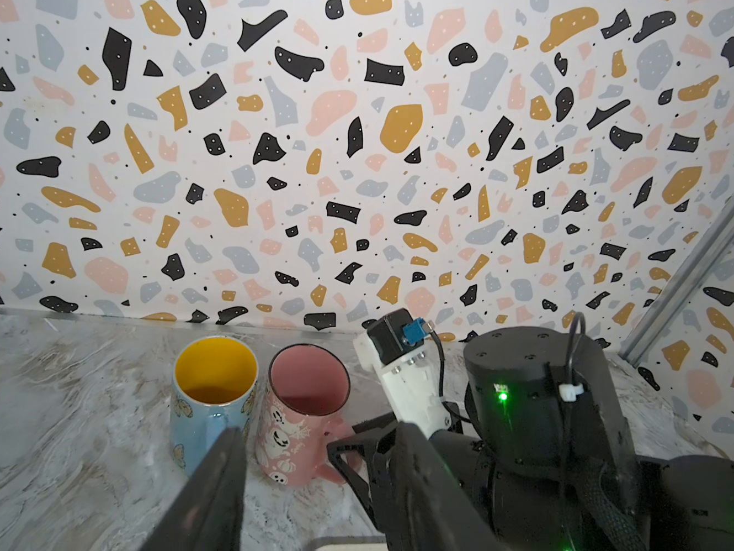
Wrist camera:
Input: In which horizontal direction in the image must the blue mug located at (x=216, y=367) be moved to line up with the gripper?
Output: Right.
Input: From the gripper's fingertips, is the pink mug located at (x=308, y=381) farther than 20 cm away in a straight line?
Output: Yes.
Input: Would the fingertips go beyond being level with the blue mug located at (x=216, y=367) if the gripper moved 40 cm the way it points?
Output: Yes.
